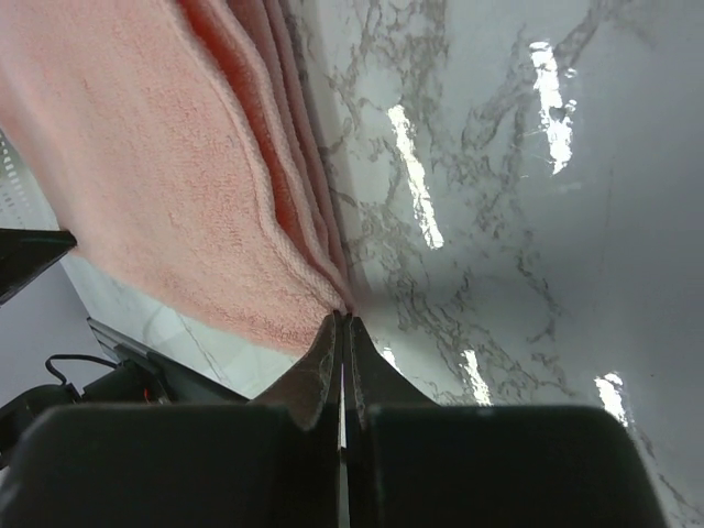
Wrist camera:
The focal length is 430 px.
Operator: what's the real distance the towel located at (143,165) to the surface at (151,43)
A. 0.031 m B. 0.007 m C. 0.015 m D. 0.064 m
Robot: D
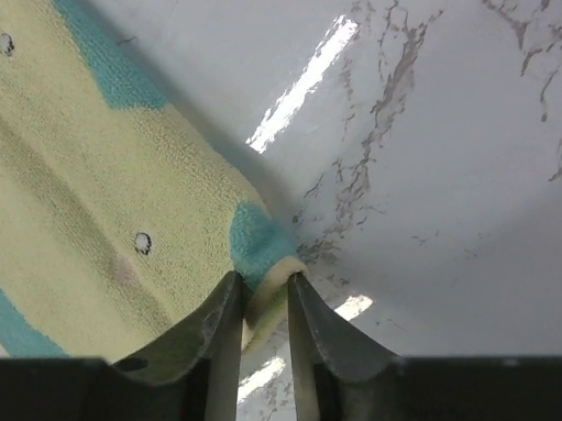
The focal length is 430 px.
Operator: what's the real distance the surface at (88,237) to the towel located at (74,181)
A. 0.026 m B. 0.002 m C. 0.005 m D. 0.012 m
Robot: A
